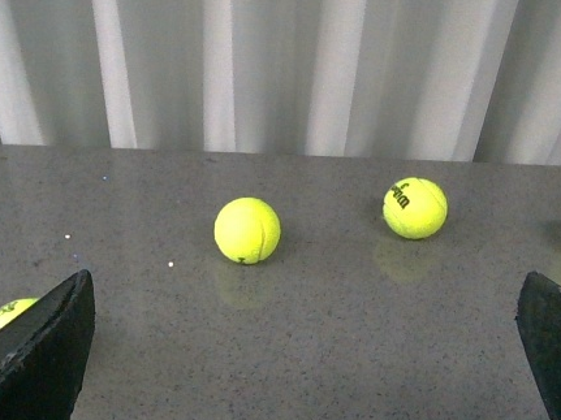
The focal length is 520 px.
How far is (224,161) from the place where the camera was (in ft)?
2.38

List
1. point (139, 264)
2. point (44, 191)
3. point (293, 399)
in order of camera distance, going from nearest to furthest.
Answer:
point (293, 399) → point (139, 264) → point (44, 191)

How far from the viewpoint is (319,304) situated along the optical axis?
497 millimetres

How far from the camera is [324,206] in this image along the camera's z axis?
2.116 feet

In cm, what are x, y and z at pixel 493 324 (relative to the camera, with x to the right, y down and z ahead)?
(19.9, 10.7, 49.9)

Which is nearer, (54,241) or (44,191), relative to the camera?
(54,241)

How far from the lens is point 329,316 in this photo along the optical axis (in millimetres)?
487

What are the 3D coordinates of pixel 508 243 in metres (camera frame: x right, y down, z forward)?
(0.260, 0.038, 0.608)

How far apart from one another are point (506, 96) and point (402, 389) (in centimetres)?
48.1

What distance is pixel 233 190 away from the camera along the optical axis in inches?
26.05

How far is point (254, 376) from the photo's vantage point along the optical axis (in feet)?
1.39

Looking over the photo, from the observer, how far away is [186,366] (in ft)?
1.39

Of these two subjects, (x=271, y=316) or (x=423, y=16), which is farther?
(x=423, y=16)

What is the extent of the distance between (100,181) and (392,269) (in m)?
0.38

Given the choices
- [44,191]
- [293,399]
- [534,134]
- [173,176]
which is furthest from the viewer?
[534,134]

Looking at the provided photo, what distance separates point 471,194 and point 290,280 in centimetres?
31.3

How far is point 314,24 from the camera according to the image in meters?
0.66

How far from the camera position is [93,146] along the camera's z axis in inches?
29.10

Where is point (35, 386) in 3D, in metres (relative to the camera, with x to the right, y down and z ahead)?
(-0.037, 0.027, 0.078)

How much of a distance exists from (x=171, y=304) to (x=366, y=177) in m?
0.35

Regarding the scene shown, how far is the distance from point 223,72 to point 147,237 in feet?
0.81

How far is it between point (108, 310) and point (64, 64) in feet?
1.26

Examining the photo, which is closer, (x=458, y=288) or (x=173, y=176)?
(x=458, y=288)
